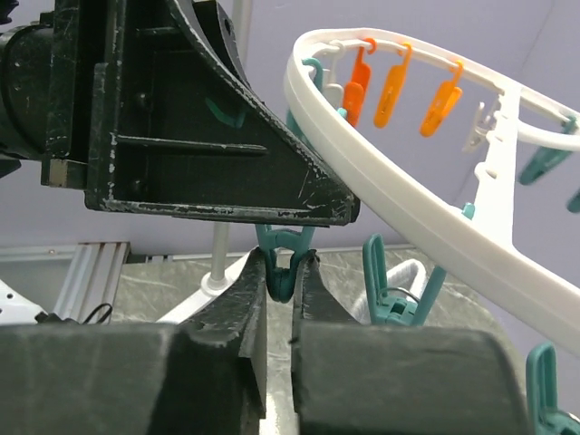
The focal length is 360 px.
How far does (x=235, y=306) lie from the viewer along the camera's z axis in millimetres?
88

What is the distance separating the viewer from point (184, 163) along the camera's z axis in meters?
0.125

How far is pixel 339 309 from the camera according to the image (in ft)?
0.283

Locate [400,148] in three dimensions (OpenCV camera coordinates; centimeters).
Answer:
(20.3, -13.3, 70.0)

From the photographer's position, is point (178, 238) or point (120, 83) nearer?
point (120, 83)

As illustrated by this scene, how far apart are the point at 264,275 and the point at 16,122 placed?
12.0 centimetres

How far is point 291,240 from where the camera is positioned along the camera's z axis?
13.5 cm

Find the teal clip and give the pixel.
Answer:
(282, 276)

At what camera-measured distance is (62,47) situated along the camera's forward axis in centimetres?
11.7

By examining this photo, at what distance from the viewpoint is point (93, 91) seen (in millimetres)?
116

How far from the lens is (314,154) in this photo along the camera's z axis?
12.2 cm

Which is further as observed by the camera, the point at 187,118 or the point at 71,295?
the point at 71,295

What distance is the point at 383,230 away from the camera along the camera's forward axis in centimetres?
82.9

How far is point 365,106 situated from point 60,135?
571mm

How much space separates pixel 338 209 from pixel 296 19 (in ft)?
1.611

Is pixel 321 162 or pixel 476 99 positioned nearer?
pixel 321 162

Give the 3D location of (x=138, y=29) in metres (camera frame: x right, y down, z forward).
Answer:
(-0.054, -0.063, 0.120)

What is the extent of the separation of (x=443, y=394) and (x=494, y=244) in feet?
0.277
